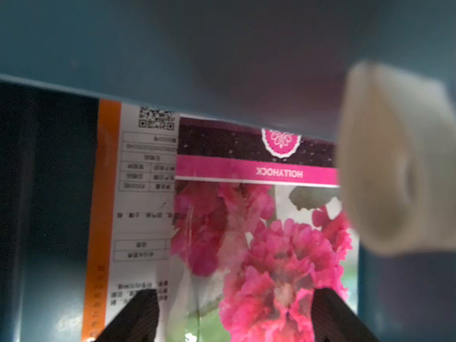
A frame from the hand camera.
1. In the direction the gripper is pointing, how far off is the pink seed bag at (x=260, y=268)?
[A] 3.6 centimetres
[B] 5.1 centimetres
A
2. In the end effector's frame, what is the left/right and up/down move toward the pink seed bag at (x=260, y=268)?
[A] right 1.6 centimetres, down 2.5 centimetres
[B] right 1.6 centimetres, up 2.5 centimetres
A
